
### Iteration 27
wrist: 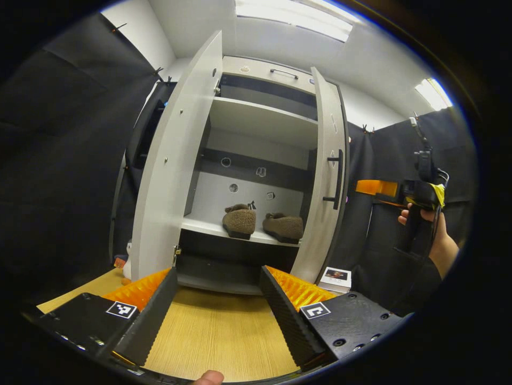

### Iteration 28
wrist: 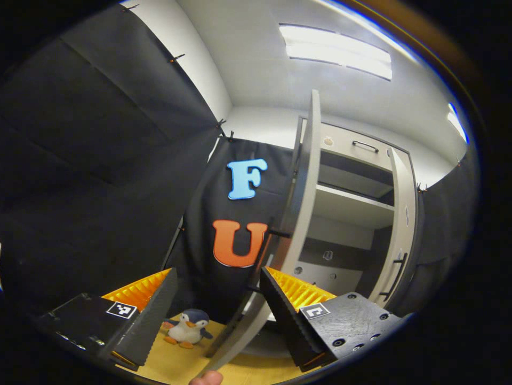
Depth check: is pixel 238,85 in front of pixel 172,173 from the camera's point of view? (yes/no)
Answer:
no
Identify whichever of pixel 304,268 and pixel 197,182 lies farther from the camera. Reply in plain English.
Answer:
Pixel 197,182, it's more distant.
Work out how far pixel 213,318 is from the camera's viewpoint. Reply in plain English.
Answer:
The depth is 0.696 metres.
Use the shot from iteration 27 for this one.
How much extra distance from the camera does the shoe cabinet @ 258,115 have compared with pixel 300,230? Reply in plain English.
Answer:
It's 0.078 metres farther away.
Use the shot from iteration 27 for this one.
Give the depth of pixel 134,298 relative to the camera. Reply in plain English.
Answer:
The depth is 0.066 metres.
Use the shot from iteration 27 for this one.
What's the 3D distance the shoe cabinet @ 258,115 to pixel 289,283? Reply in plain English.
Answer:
Roughly 0.550 metres.
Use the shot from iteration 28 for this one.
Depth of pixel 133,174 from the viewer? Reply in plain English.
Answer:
The camera is 0.597 metres from pixel 133,174.
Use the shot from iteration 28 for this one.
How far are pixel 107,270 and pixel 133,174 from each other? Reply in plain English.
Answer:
Somewhere around 0.522 metres.
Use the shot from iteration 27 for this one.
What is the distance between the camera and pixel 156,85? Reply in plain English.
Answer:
Roughly 0.976 metres from the viewpoint.
